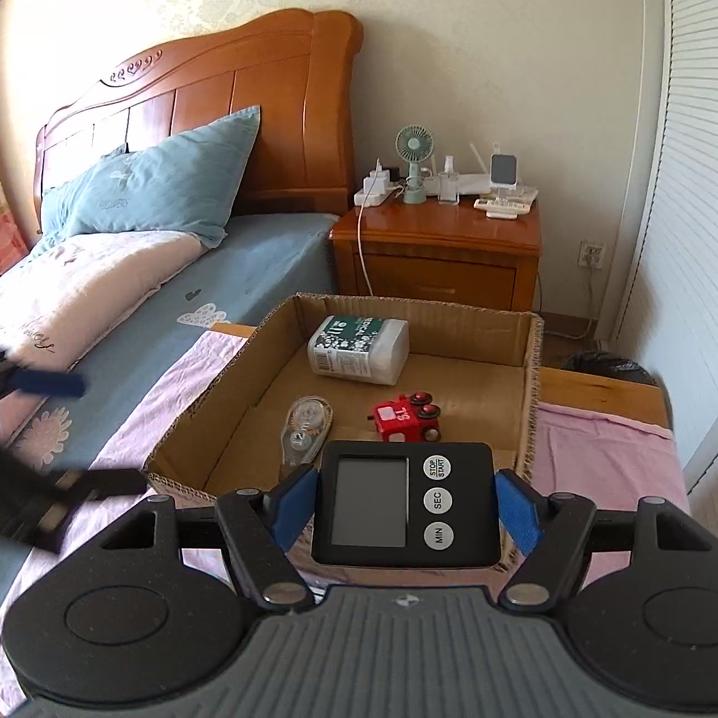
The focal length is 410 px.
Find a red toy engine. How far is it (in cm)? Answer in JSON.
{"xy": [410, 417], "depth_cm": 30.7}
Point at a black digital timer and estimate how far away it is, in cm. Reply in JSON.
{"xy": [391, 505], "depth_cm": 11.8}
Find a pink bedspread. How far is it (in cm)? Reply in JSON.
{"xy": [612, 459], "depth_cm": 32.4}
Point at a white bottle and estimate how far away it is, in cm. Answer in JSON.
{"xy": [449, 195], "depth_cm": 99.5}
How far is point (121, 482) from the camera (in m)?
0.147
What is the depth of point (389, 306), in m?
0.395
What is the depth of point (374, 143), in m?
1.062
